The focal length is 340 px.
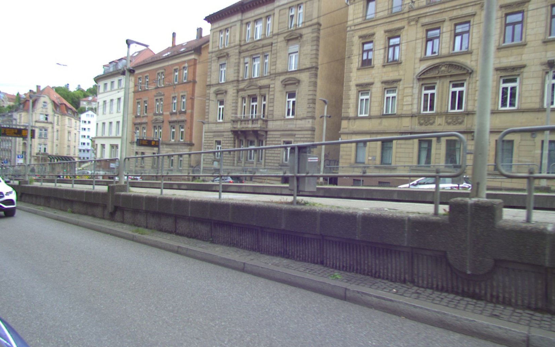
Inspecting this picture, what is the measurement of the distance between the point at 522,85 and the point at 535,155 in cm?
375

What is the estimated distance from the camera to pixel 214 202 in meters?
5.81

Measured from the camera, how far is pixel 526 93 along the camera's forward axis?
722 inches

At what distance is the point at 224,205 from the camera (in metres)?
5.74

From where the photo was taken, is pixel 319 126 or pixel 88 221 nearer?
pixel 88 221

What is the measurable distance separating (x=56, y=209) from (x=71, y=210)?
1.57 meters

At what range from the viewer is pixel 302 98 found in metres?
28.2

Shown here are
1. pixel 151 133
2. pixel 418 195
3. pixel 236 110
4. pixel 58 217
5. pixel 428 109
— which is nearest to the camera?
pixel 58 217

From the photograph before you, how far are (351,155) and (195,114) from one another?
843 inches

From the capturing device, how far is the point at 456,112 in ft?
66.9

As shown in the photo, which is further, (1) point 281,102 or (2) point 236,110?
(2) point 236,110

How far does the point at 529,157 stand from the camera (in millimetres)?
18218

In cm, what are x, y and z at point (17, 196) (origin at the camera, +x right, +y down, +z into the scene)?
(-1187, 104, 1538)

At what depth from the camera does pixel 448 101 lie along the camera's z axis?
68.4 ft

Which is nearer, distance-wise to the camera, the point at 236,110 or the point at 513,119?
the point at 513,119

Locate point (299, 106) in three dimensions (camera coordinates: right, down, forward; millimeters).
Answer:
(1835, -5500, 28465)

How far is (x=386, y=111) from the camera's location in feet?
78.3

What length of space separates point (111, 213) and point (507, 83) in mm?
20888

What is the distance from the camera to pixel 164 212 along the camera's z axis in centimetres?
705

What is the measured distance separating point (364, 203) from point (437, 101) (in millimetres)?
23274

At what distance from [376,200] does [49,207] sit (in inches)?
469

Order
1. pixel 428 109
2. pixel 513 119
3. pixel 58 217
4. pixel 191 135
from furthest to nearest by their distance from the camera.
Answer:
1. pixel 191 135
2. pixel 428 109
3. pixel 513 119
4. pixel 58 217

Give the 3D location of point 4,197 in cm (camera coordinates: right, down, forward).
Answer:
(-961, 82, 1187)
